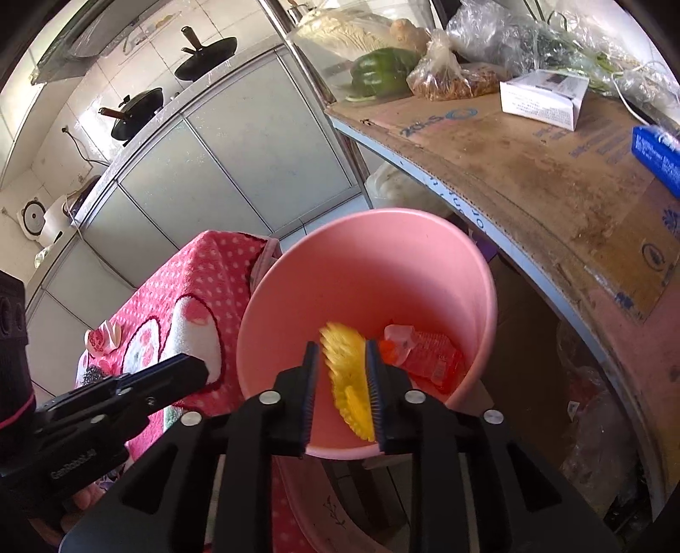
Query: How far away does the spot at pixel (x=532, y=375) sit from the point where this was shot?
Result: ~331 mm
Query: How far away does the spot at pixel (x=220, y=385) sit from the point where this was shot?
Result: ~195 mm
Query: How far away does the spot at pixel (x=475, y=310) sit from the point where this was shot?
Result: ~206 mm
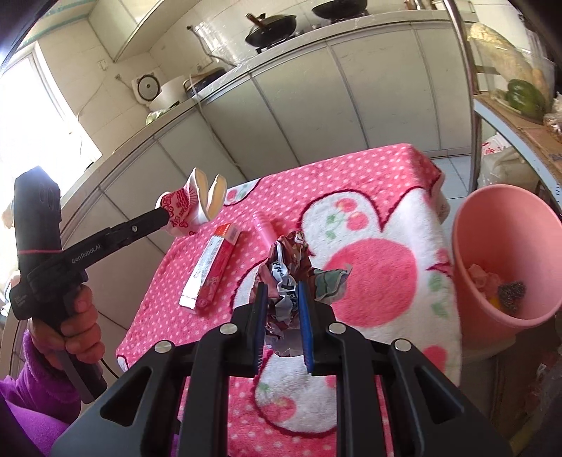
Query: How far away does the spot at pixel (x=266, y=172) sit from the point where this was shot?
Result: ~1294 mm
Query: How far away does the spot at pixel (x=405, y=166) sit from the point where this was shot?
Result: ~269 mm
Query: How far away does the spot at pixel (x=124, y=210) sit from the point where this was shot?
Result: ~669 mm
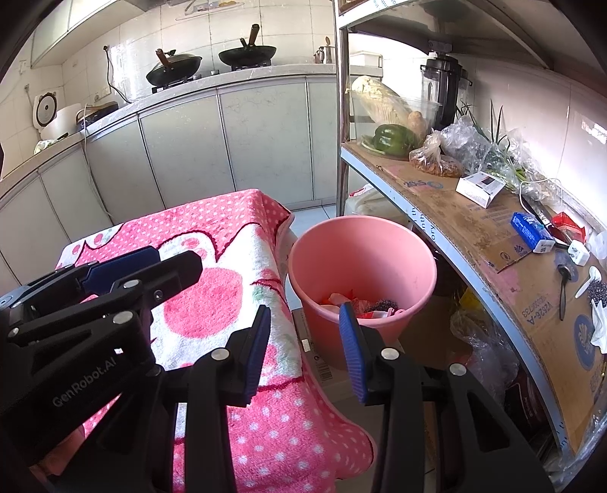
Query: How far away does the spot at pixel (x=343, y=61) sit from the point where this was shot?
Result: ~459 mm
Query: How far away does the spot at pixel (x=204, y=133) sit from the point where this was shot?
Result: ~893 mm
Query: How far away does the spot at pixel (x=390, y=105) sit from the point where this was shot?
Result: ~461 mm
